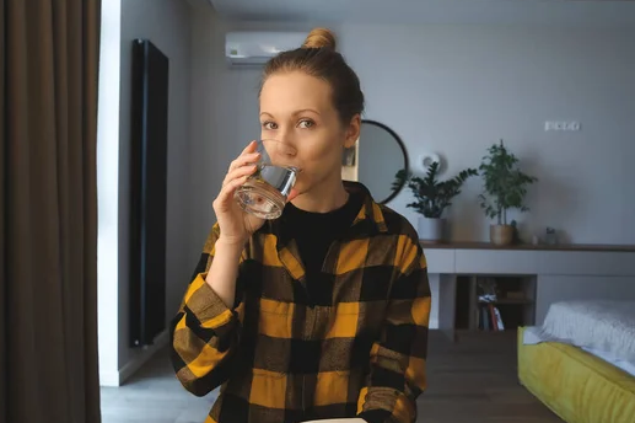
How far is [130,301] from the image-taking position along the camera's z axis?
3.23m

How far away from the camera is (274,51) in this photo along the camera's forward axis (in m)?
4.43

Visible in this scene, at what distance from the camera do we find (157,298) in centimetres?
357

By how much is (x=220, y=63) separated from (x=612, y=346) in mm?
3402

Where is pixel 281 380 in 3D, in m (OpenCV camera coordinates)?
(-0.06, 0.29, 1.00)

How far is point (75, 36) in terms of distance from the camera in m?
1.83

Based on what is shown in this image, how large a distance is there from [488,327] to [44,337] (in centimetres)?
330

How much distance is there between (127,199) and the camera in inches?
125

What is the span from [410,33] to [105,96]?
8.50 ft

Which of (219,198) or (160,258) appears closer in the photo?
(219,198)

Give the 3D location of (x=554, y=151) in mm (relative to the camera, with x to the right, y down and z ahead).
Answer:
(1866, -468, 4712)

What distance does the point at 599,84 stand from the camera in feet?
15.5

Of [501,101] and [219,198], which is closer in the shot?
[219,198]

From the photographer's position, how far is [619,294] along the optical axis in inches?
163

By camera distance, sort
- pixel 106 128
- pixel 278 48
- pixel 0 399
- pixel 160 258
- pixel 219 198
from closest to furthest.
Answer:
pixel 219 198
pixel 0 399
pixel 106 128
pixel 160 258
pixel 278 48

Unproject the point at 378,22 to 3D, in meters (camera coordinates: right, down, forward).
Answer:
(0.48, -1.46, 4.65)

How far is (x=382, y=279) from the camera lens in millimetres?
1047

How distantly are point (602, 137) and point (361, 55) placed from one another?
2006 mm

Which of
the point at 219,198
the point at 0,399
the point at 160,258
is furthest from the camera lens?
the point at 160,258

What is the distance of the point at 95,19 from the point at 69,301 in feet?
3.03

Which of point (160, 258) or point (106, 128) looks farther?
point (160, 258)

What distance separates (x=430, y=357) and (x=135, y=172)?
2.13 metres

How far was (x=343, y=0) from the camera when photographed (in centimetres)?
411
